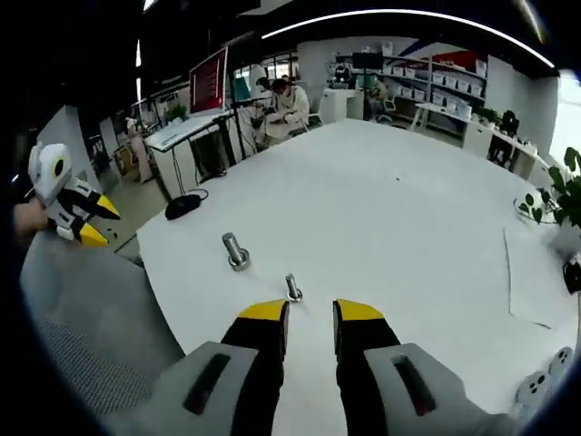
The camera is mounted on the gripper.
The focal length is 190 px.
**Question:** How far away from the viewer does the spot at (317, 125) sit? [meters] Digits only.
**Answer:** 2.351

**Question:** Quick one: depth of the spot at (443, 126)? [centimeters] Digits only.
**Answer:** 354.1

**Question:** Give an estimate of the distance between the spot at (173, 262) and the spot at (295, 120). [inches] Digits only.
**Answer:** 87.3

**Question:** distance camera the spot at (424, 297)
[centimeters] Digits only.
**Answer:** 22.5

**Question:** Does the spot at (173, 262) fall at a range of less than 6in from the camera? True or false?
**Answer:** False

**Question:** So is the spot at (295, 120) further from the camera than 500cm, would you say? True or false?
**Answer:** False

